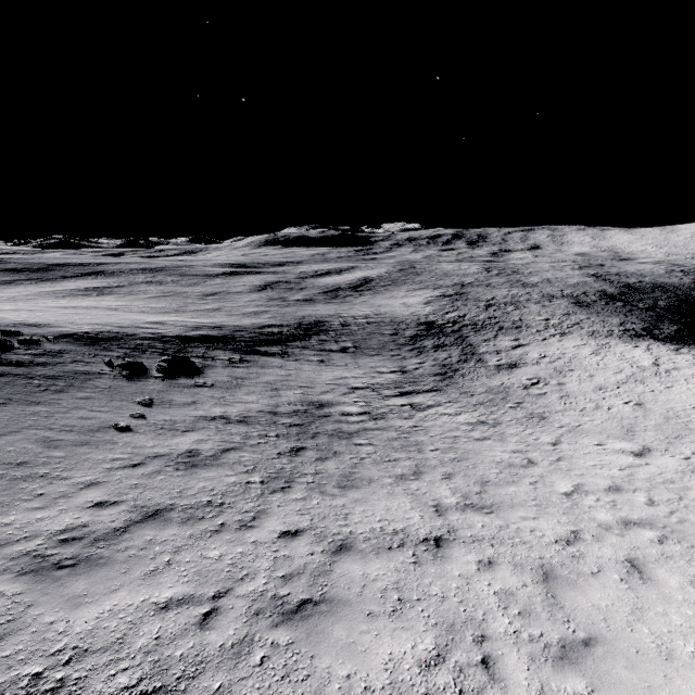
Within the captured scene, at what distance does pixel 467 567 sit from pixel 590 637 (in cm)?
210

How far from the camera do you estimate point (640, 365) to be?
25859 mm

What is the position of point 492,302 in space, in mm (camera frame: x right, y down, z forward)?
(21433, -6663, 51375)

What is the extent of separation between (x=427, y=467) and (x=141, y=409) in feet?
36.5

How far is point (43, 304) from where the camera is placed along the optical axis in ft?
137

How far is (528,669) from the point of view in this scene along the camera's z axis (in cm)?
496

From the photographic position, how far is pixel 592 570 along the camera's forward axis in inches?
283

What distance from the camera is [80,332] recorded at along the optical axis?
915 inches

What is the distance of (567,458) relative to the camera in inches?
523

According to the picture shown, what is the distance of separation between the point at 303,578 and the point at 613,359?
101 ft

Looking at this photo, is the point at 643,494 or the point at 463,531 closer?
the point at 463,531

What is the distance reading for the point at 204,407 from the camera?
1519 centimetres

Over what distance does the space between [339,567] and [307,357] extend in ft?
70.0

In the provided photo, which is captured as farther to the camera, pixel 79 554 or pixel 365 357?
pixel 365 357

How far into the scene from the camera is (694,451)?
13844mm

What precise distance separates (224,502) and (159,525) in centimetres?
150

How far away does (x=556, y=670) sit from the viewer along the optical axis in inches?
196

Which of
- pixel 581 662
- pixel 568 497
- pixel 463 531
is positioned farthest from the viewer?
pixel 568 497

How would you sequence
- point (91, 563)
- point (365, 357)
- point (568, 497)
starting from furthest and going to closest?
point (365, 357) → point (568, 497) → point (91, 563)

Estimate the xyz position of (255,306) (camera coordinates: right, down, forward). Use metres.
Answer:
(-12.39, -5.50, 46.91)

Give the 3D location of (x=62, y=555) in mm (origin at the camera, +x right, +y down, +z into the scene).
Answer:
(-4967, 3623, 6055)

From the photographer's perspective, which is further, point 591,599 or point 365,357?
point 365,357

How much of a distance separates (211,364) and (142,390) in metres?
6.31
